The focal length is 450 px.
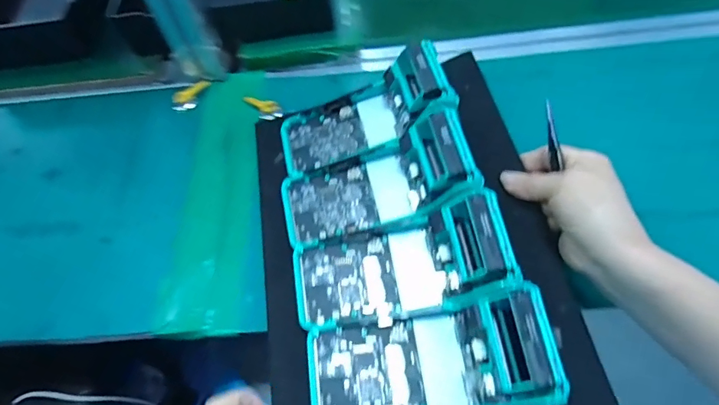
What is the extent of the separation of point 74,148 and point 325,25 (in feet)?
1.068

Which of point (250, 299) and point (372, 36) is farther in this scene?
point (372, 36)

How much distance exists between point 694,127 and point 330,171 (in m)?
0.409

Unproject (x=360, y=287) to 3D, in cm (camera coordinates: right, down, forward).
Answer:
(0.1, 7.1, 37.7)

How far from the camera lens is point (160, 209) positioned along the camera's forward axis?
0.455m

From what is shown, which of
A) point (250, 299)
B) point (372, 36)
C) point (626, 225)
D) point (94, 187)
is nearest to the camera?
point (626, 225)

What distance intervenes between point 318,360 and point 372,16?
50.5 cm

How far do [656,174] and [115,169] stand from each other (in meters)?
0.584

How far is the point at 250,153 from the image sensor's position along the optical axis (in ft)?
1.629

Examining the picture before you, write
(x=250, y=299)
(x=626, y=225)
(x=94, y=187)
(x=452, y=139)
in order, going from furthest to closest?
(x=94, y=187)
(x=250, y=299)
(x=452, y=139)
(x=626, y=225)

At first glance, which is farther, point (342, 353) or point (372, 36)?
point (372, 36)

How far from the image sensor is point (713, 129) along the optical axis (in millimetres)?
498

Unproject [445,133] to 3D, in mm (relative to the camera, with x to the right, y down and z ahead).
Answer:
(71, -57, 375)

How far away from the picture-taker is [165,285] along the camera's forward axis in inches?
16.24

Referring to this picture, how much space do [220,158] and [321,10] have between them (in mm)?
218

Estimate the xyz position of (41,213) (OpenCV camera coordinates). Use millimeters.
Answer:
(-330, 12, 470)

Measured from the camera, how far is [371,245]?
0.385 m

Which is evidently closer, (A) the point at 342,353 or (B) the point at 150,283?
(A) the point at 342,353

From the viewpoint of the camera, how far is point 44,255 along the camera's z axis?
1.461ft

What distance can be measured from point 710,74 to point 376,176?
395 millimetres

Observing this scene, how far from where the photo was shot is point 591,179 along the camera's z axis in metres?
0.340

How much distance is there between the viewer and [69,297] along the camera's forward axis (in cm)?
41.9

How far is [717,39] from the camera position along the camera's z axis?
52.1 centimetres
